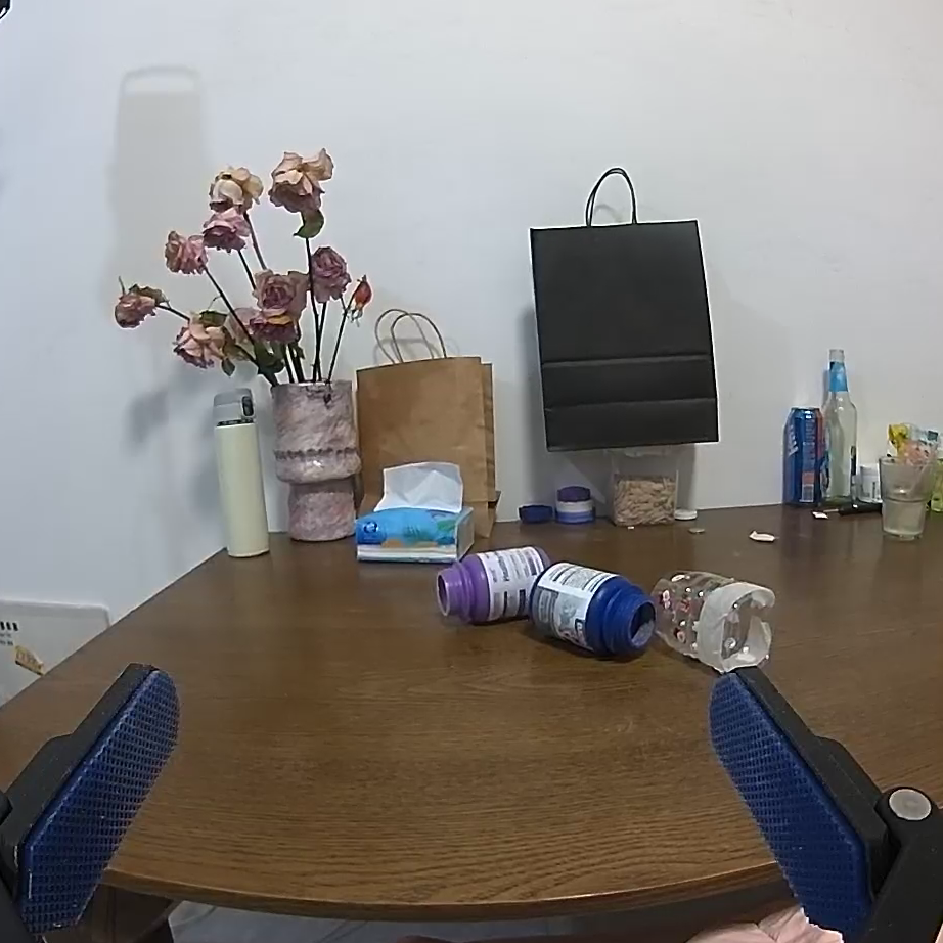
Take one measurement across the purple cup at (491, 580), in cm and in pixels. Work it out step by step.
Actual size ≈ 6.4 cm
Edge pixels: (488, 551), (496, 622)
Size in pixels = √((496 - 488)² + (622 - 551)²) = 71 px
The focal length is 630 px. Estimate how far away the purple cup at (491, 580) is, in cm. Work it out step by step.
Depth = focal length · actual size / size in pixels = 630 · 6.4 / 71 = 56.8 cm
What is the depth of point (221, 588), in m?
0.715
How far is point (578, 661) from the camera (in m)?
0.476
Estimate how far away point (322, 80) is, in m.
0.913
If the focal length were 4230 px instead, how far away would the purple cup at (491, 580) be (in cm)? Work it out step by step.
Depth = focal length · actual size / size in pixels = 4230 · 6.4 / 71 = 381.3 cm
